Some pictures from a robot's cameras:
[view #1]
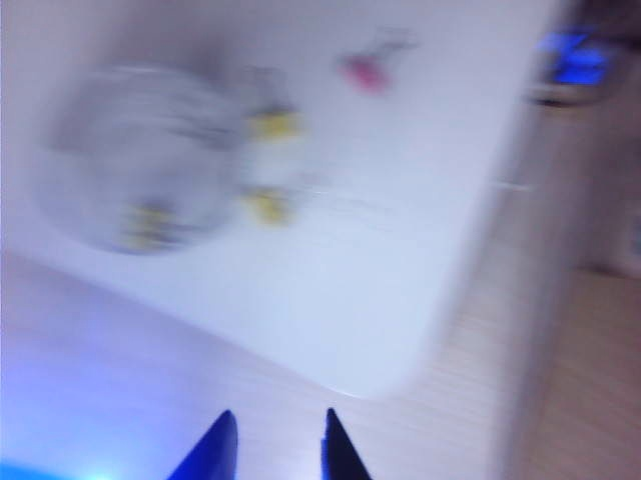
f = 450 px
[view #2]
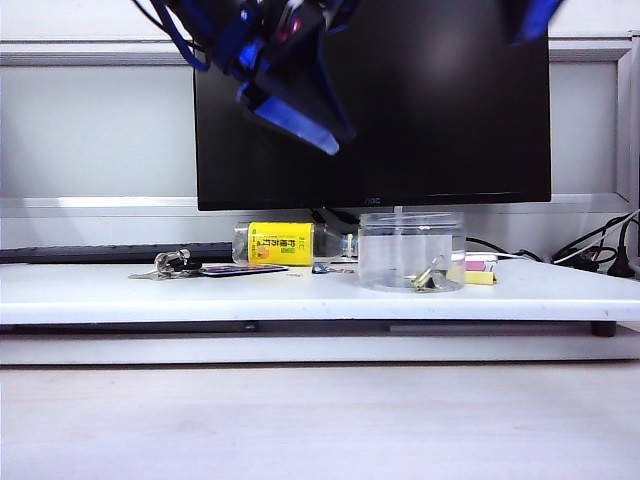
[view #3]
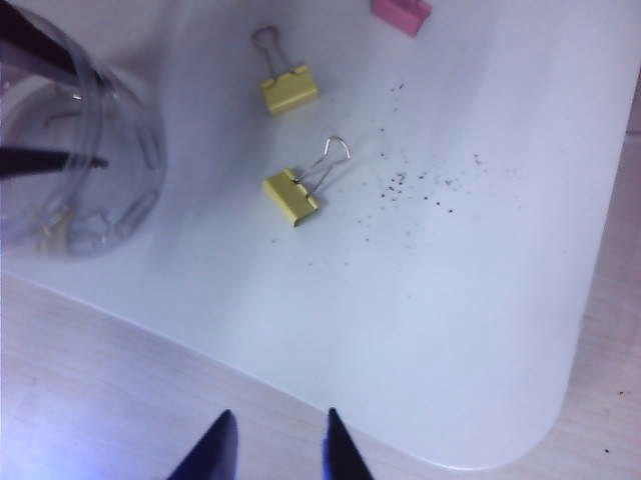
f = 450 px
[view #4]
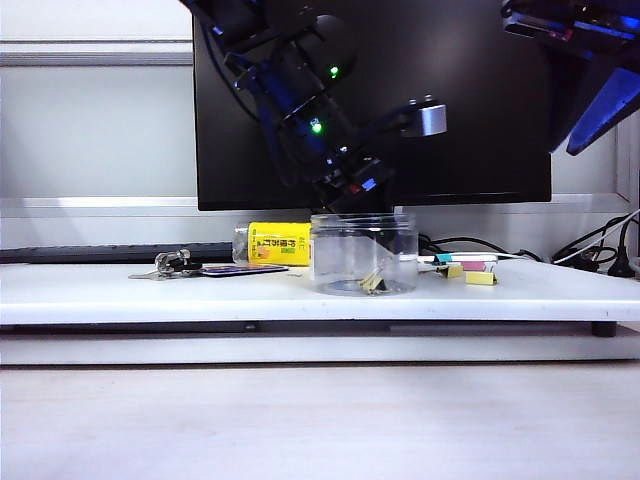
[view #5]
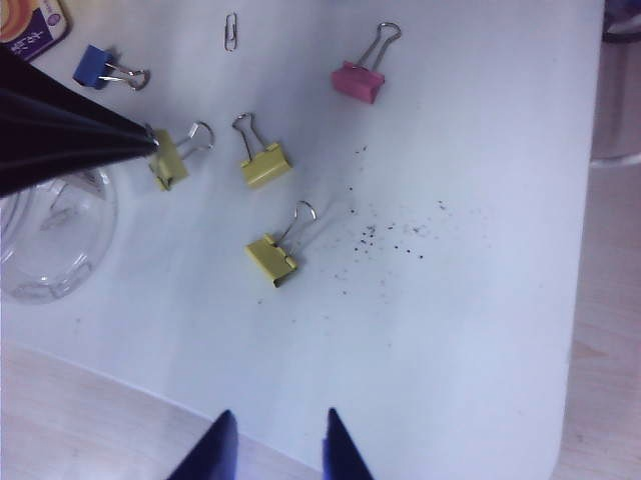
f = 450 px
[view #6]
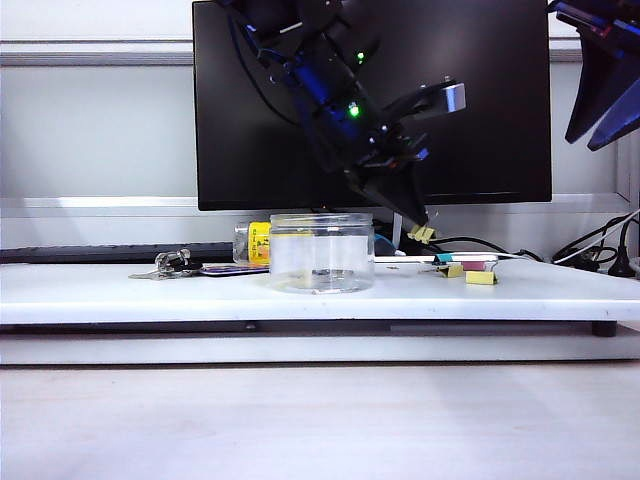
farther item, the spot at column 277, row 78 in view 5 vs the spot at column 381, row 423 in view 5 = spot at column 277, row 78 in view 5
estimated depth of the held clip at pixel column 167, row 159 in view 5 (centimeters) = 21.5
